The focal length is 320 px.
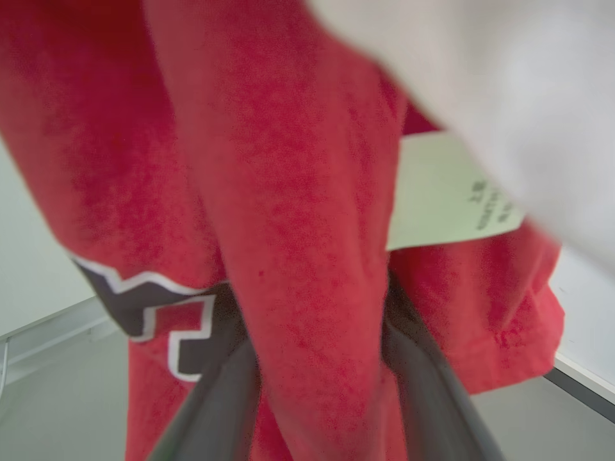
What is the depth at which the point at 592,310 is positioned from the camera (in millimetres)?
439

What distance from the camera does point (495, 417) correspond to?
48.2 centimetres

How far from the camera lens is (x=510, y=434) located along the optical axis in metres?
0.46

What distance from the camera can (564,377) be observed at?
50.7 centimetres

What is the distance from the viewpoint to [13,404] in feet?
1.45

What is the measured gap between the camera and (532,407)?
489 mm

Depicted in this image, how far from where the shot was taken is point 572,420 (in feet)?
1.52

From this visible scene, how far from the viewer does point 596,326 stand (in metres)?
0.44
